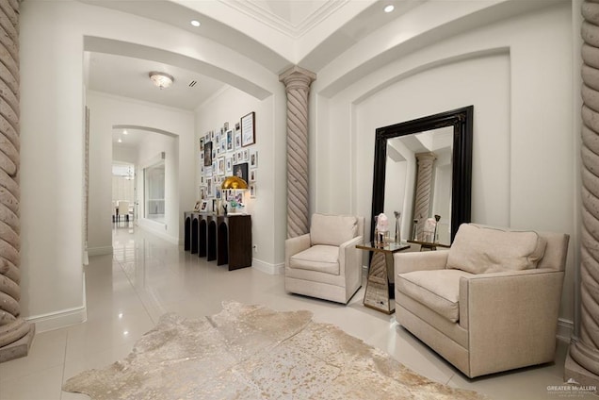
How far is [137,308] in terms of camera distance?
258 cm

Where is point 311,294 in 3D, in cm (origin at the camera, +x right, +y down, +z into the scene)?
(13, 104, 280)

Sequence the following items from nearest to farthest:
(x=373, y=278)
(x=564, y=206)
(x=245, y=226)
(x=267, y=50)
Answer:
(x=564, y=206), (x=373, y=278), (x=267, y=50), (x=245, y=226)

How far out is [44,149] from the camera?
7.18ft

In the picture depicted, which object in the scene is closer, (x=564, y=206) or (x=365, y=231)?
(x=564, y=206)

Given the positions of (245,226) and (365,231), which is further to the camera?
(245,226)

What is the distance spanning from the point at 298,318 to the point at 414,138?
2389mm

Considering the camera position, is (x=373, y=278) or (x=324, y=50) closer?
(x=373, y=278)

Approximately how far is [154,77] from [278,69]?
2214 millimetres

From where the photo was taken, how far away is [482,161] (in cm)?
254

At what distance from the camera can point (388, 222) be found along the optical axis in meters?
2.95

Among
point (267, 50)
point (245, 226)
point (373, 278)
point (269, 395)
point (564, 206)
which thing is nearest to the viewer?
point (269, 395)

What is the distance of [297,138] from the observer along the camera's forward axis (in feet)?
12.2

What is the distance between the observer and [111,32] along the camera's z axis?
260 centimetres

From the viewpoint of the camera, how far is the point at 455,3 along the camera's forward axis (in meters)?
2.39

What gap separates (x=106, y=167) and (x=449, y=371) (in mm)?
6515

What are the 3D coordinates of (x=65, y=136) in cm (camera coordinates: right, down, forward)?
(-207, -56, 227)

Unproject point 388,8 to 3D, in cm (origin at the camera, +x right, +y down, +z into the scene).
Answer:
(93, -200, 268)

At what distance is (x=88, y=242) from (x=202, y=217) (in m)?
2.42

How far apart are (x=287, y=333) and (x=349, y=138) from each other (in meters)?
2.73

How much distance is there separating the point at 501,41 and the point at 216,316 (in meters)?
3.65

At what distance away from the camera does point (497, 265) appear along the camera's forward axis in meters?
1.87

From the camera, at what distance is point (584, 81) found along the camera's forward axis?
1.63 meters
